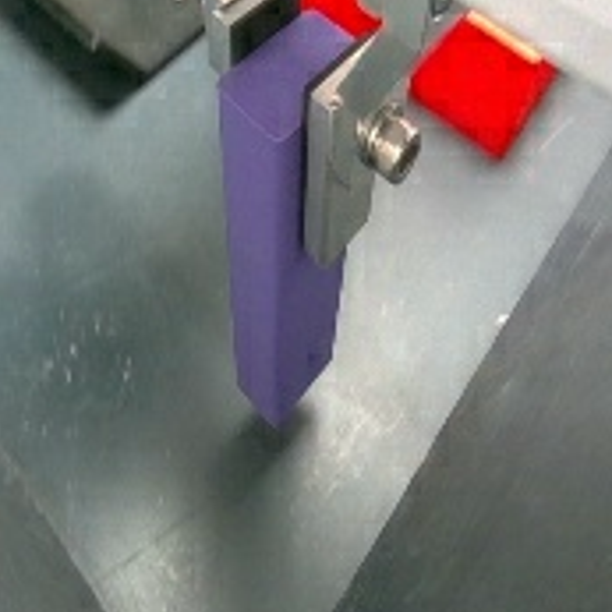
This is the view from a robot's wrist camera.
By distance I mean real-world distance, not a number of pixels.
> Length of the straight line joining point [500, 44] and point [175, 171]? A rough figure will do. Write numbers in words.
Sixteen centimetres.
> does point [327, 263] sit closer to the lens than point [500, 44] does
Yep.
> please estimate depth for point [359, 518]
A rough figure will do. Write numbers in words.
Twenty-one centimetres.
